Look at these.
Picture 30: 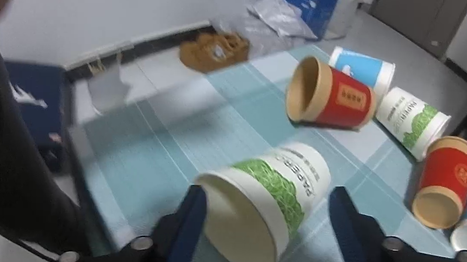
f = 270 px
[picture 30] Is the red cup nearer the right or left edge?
right
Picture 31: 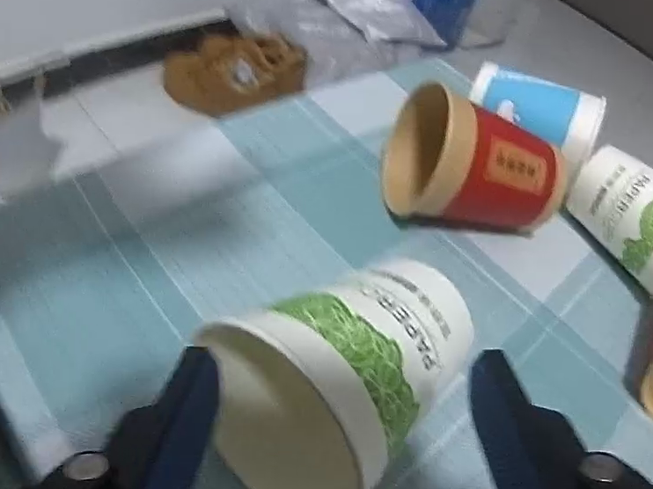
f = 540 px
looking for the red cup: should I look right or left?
right
